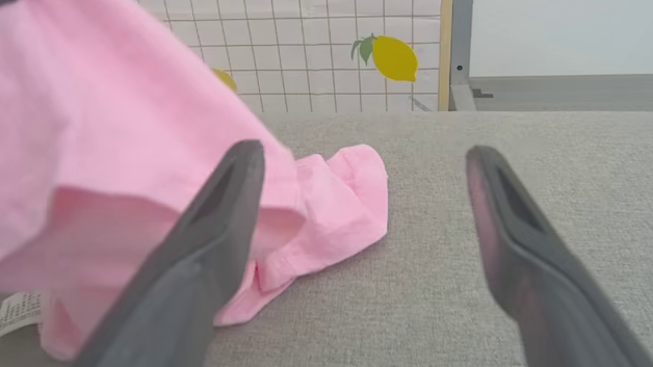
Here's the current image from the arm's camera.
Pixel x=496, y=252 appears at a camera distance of 86 mm.
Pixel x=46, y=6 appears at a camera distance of 174 mm.
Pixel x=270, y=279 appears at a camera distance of 259 mm.
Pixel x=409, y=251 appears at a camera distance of 284 mm.
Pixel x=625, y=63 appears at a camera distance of 1012 mm.
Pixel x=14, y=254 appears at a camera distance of 167 mm.
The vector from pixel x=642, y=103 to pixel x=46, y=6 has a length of 1189 mm.
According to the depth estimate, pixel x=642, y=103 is 1067 mm from the camera.
